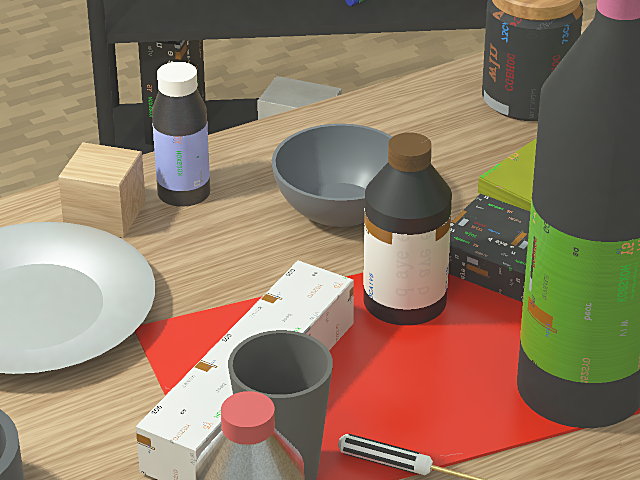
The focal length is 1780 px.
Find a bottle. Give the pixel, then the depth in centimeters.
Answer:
[407, 235], 123.8 centimeters

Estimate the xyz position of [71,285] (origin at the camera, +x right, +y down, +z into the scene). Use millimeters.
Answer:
(-184, 34, 1318)

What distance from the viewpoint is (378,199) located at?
48.74 inches

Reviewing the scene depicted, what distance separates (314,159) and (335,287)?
198 millimetres

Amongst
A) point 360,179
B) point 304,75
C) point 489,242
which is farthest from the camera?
point 304,75

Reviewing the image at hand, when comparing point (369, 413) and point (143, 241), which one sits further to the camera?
point (143, 241)

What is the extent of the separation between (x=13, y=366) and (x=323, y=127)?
0.337 meters

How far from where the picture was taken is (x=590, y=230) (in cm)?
110.2

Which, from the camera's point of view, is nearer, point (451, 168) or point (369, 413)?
point (369, 413)

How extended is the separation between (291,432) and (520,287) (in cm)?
26.9

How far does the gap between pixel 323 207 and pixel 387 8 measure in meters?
1.091

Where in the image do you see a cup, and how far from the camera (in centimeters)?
(284, 374), 114.7 centimeters

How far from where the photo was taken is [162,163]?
1.392 metres

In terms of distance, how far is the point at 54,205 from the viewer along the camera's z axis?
1412mm

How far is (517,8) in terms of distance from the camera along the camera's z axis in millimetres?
1449

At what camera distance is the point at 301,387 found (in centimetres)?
114.8

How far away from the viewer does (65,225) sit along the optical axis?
53.57 inches

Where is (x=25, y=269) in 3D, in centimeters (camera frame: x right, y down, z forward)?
(-22.0, 2.2, 133.4)

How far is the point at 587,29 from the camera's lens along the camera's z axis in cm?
106.9
